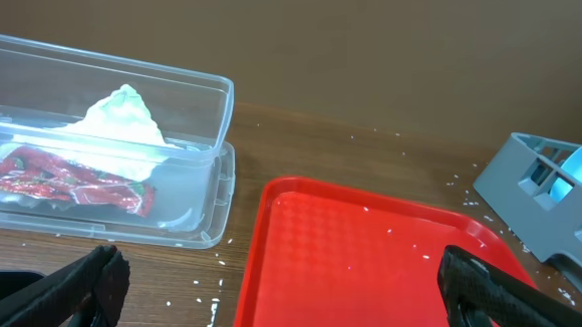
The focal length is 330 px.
By how much, and which way, is the red wrapper at column 36, row 175 off to the side of the gripper?
Answer: 209mm left.
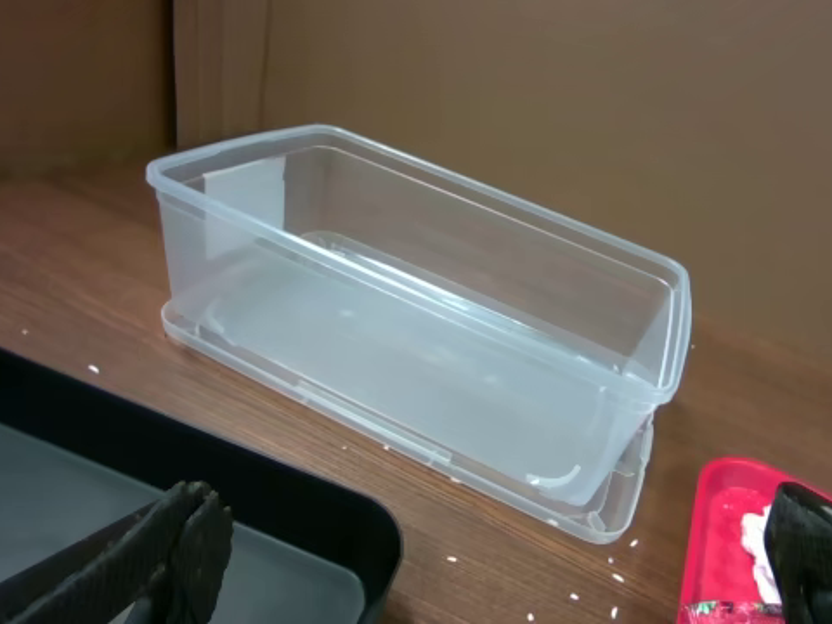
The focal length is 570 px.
By how much, and which way, is the black tray at column 65, row 456 off to the side of the gripper?
Answer: 209mm left.
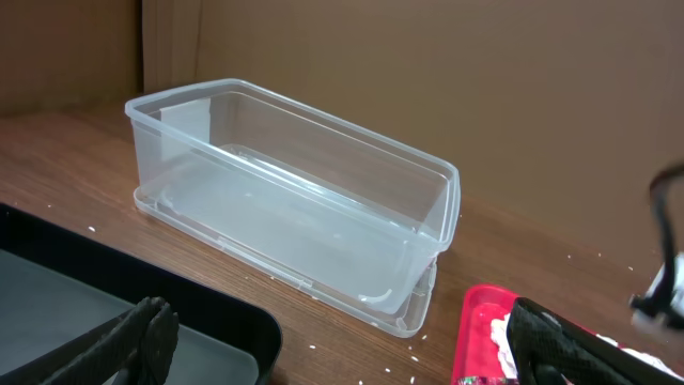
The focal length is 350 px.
By how much, and which way, is the black tray at column 75, row 282 off to the side of the gripper?
Answer: 209mm left.
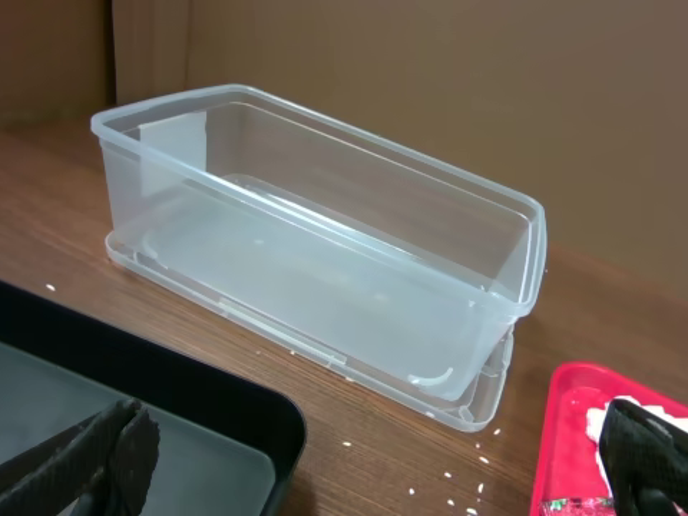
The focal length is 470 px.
By how much, and which way, is the black tray at column 26, row 366 off to the side of the gripper?
Answer: 204mm left.
